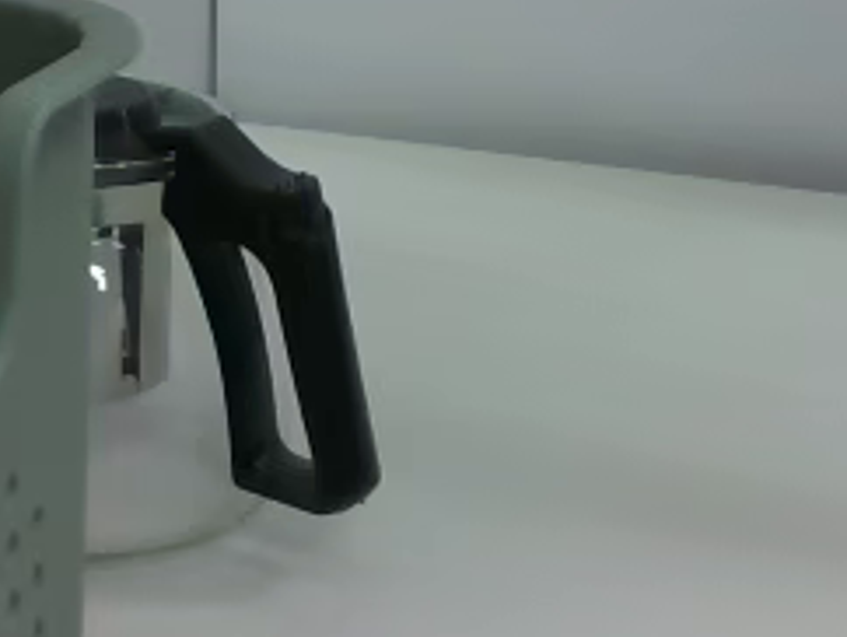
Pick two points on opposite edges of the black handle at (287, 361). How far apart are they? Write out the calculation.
Actual size ≈ 10.8 cm
Opposite edges: (219, 117), (330, 511)
Size in the image = √((330 - 219)² + (511 - 117)²) = 409 px
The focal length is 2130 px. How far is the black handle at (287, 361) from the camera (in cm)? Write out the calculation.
Depth = focal length × actual size / size in the image = 2130 × 10.8 / 409 = 56.2 cm
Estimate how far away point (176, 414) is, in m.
0.666
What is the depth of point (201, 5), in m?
0.987
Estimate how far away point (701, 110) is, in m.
0.930
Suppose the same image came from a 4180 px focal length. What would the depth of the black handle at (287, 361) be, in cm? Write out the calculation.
Depth = focal length × actual size / size in the image = 4180 × 10.8 / 409 = 110.4 cm
